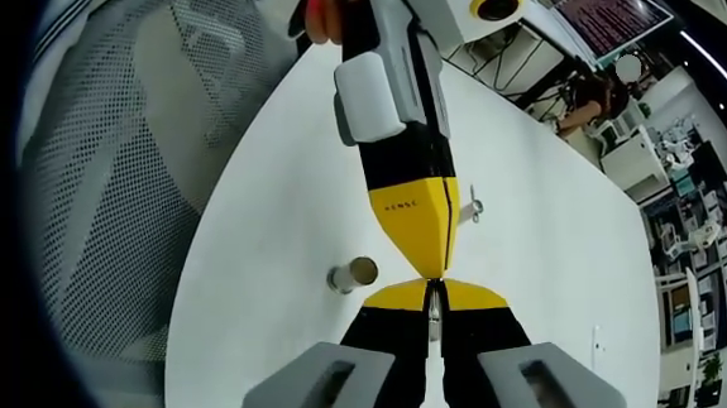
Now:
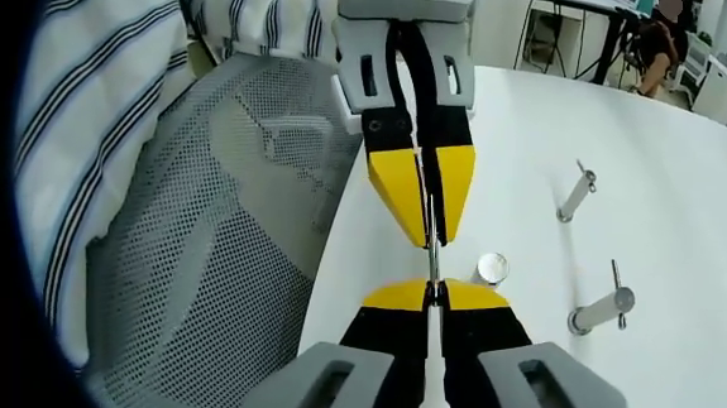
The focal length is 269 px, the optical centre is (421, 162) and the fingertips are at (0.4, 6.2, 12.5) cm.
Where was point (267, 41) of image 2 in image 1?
out of view
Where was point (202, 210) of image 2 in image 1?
[106, 132]
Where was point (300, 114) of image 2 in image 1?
[219, 23]
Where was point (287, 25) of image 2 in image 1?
out of view
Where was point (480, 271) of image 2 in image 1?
[352, 272]
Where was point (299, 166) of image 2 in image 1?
[206, 71]
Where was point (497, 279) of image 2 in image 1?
[365, 282]
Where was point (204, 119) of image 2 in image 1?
[131, 27]
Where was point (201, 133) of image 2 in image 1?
[124, 40]
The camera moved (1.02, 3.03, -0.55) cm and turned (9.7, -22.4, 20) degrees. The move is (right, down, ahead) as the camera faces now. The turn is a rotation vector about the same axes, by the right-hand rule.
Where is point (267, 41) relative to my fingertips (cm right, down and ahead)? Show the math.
In image 1: out of view, so can't triangulate
Depth by eye ≈ 20.8 cm
Right of the camera ≈ -14.8 cm
Down from the camera ≈ -11.7 cm
Offset = (right, down, depth) − fingertips = (-14.8, -11.7, 20.8) − (0.4, 6.2, 12.5) = (-15.2, -17.9, 8.3) cm
Would the fingertips close on that exact spot? no
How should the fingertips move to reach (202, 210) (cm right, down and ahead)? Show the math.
In image 1: (106, 132)
Lens distortion: too large to triangulate
Depth by eye ≈ 16.4 cm
Right of the camera ≈ -18.0 cm
Down from the camera ≈ 3.9 cm
Offset = (right, down, depth) − fingertips = (-18.0, 3.9, 16.4) − (0.4, 6.2, 12.5) = (-18.4, -2.3, 3.9) cm
Would the fingertips close on that exact spot? no
